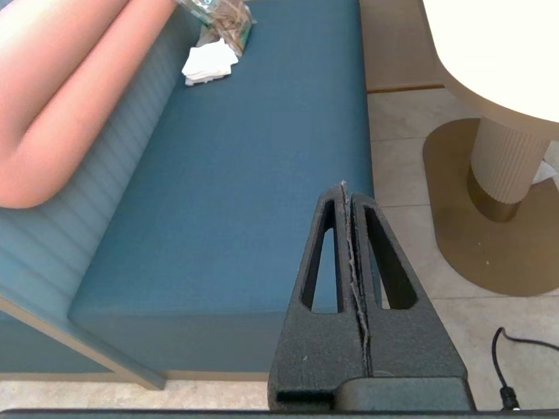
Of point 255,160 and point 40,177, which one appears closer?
point 40,177

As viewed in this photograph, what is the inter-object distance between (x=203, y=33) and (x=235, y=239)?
32.37 inches

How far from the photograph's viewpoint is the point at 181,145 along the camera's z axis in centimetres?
94.7

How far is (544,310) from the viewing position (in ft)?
2.963

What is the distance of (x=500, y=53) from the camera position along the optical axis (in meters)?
0.421

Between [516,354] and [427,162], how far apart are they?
26.44 inches

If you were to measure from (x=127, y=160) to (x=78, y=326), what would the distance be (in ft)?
1.257

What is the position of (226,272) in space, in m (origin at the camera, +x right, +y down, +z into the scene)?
(-0.090, 0.110, 0.668)

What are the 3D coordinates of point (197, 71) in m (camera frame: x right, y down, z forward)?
(-0.236, -0.400, 1.126)

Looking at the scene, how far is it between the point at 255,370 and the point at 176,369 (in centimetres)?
20.8

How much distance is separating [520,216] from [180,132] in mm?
1001

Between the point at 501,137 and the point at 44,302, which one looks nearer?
the point at 44,302

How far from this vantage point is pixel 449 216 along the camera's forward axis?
3.704 ft

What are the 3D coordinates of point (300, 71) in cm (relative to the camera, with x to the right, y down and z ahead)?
(6.1, -38.1, 104.5)

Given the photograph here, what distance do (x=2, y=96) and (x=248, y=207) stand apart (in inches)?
16.93

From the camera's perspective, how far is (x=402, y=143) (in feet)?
4.485

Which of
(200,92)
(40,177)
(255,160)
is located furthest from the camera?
(200,92)

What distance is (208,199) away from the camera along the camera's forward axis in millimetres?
809

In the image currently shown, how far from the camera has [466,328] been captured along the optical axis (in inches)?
36.00

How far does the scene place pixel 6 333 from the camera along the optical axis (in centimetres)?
82.6

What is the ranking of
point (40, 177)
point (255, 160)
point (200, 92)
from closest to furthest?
point (40, 177) → point (255, 160) → point (200, 92)

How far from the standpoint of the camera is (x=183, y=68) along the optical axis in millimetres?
1146

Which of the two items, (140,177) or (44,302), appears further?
(140,177)
